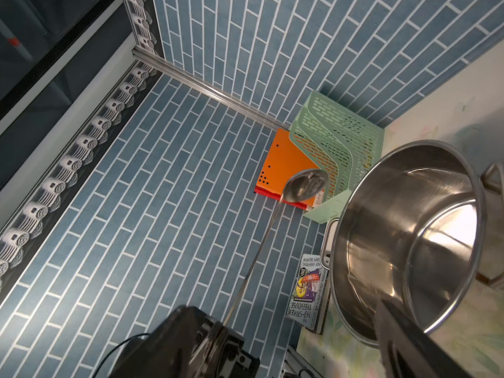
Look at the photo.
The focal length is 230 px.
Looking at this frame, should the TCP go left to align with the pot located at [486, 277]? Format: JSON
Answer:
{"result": false}
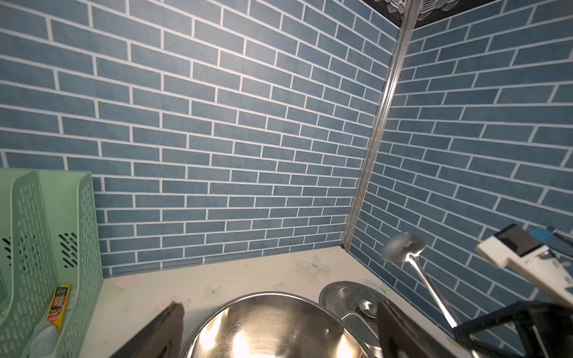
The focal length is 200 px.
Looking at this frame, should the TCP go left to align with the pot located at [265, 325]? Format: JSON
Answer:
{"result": true}
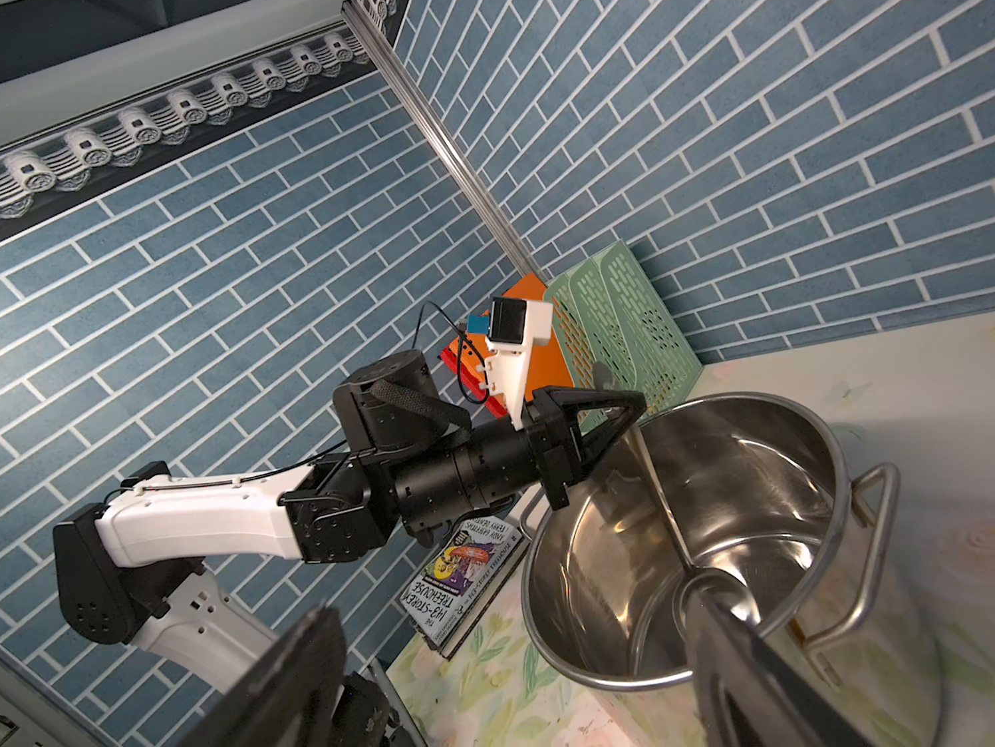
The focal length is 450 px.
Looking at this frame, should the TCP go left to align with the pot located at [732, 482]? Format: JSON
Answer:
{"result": false}
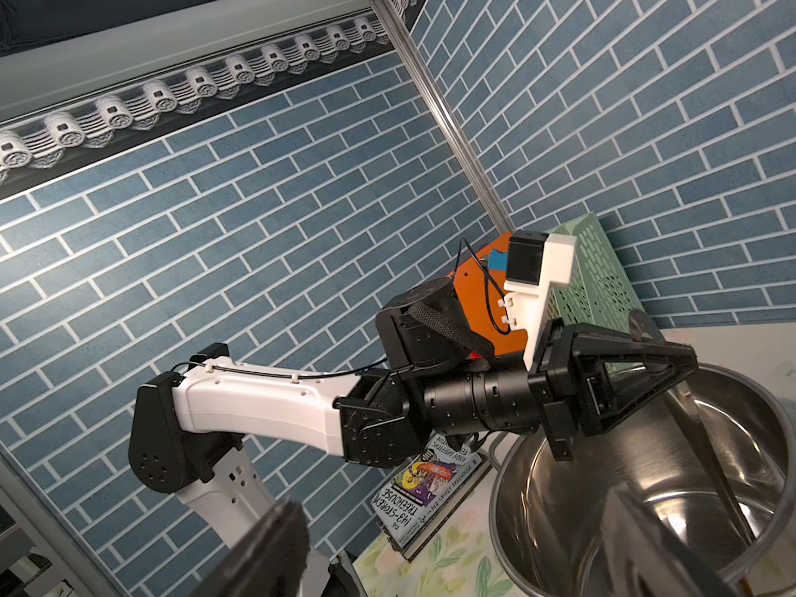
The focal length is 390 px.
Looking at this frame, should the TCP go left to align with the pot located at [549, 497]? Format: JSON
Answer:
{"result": false}
